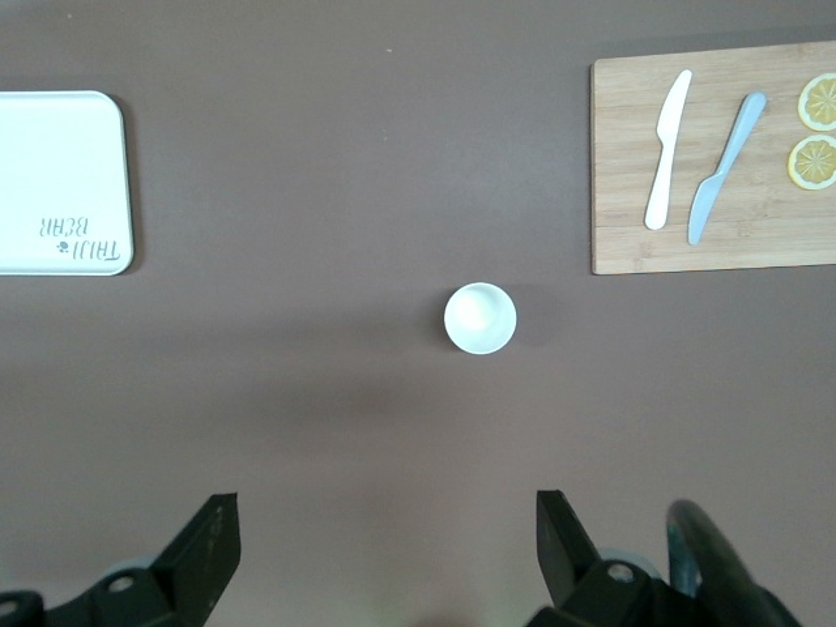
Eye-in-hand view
What is the Euclidean distance between the cup at pixel (480, 314) and the cutting board at pixel (767, 222)? ~34.5 centimetres
Width of the cup at pixel (480, 314) greater than 5 centimetres? Write 1 for yes and 0 for no. 1
